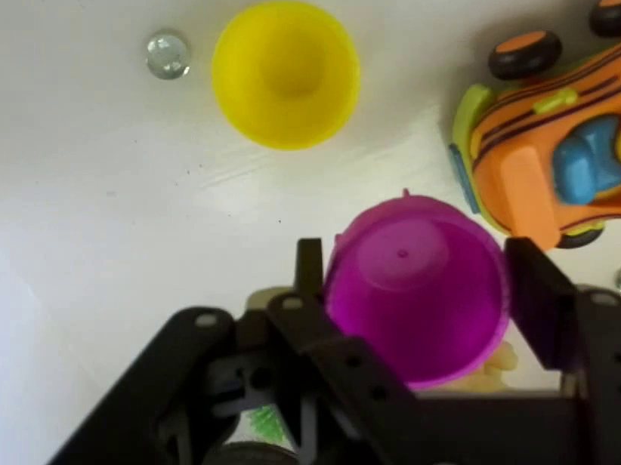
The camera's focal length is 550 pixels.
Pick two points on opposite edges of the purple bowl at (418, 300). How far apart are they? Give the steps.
Real size ≈ 6.0 cm
Edges: (349, 225), (494, 348)
Apparent size = √((494 − 349)² + (348 − 225)²) = 190 px
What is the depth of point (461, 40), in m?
0.249
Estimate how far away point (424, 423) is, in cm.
7.8
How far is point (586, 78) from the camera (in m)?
0.217
